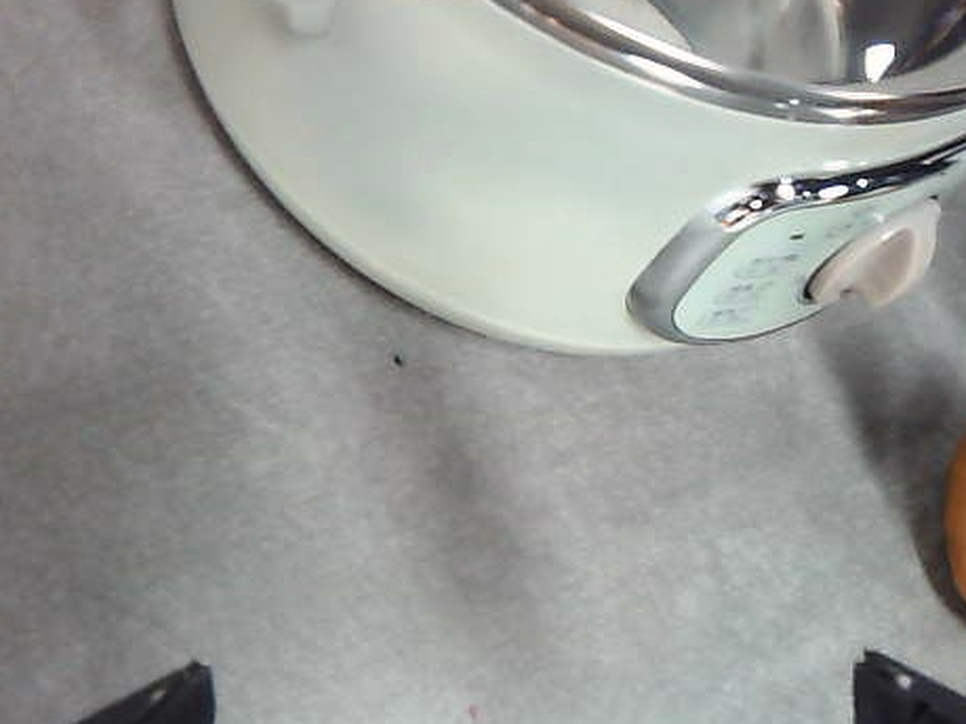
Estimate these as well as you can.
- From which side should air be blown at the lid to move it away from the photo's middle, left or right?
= left
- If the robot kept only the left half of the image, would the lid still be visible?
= no
